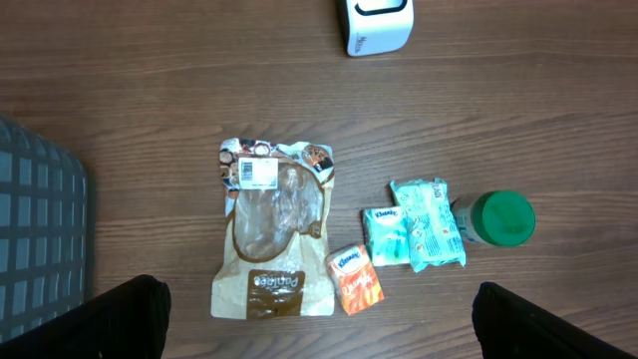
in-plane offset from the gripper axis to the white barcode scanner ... right by 7 centimeters; up by 7 centimeters
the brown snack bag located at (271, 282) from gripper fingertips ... 32 centimeters
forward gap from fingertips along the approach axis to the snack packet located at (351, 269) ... 24 centimeters
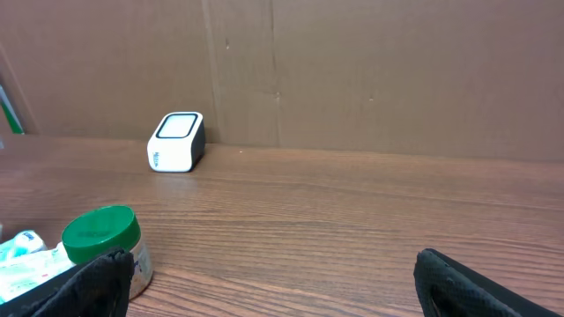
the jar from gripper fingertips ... 25 centimeters
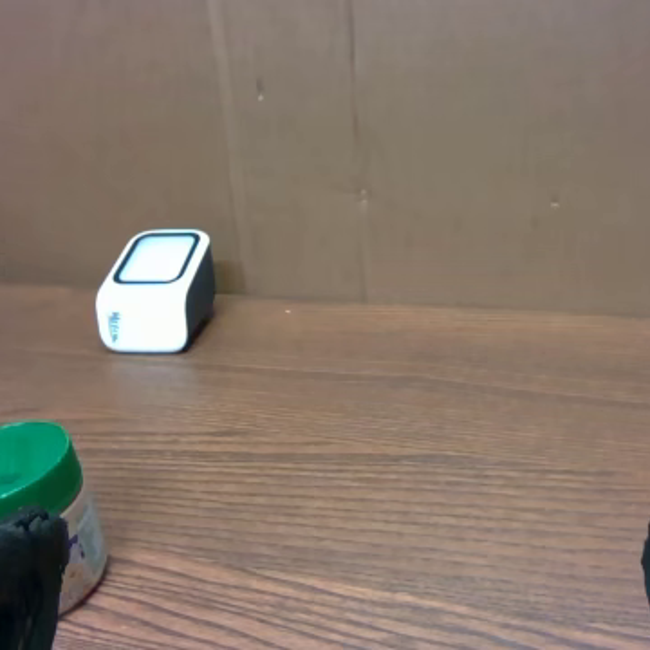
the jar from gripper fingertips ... 25 centimeters
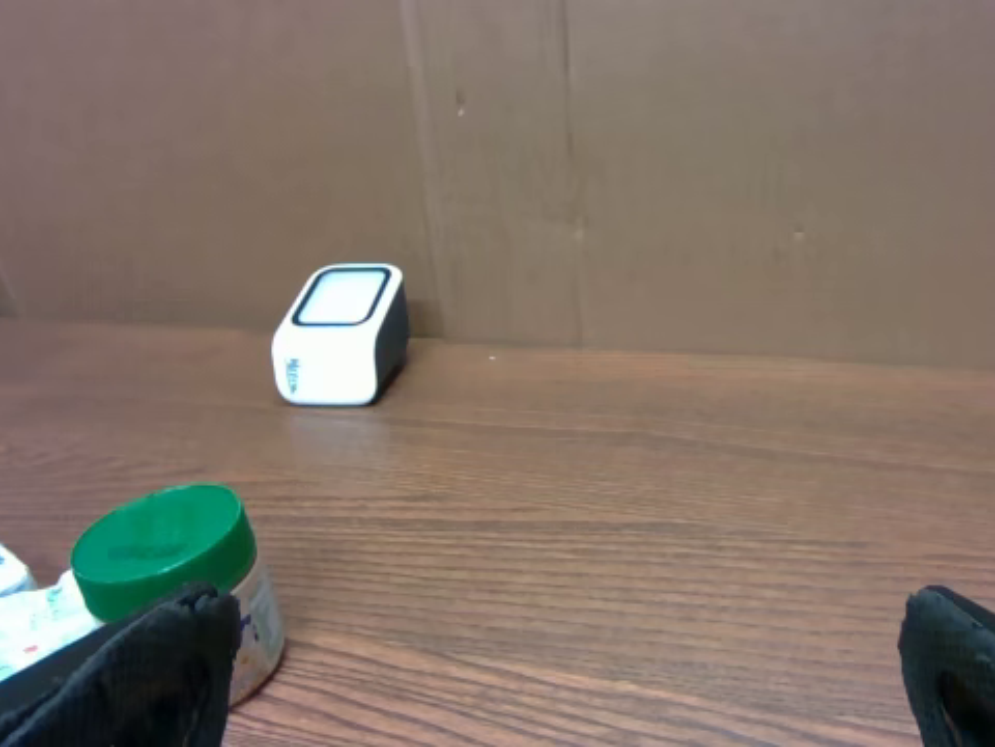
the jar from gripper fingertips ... 25 centimeters
